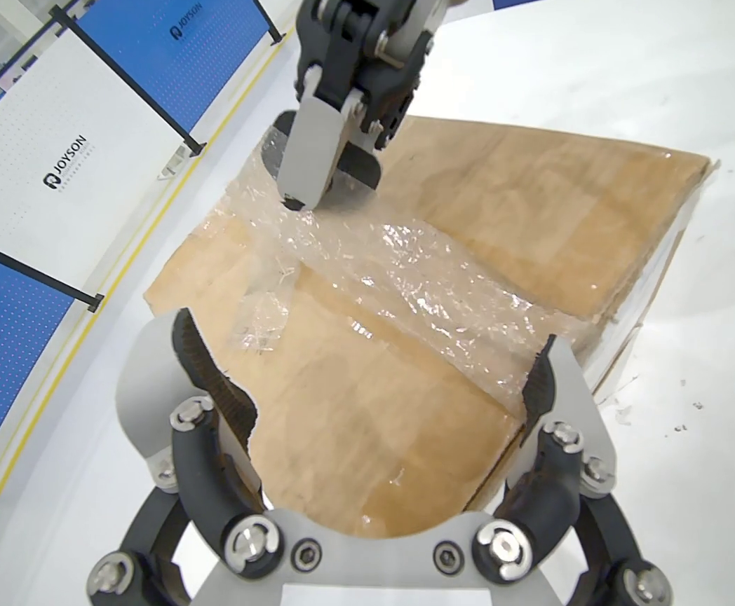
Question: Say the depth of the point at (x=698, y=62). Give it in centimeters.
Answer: About 34.7 centimeters from the camera.

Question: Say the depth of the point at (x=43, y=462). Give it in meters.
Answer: The camera is 1.708 meters from the point at (x=43, y=462).

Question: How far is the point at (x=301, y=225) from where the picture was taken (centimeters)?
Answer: Around 20.8 centimeters.

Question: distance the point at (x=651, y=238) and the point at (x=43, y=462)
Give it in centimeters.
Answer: Roughly 263.3 centimeters in a straight line.

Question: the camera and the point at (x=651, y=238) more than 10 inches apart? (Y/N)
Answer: N

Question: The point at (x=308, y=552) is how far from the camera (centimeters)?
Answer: I'd say 5.9 centimeters.

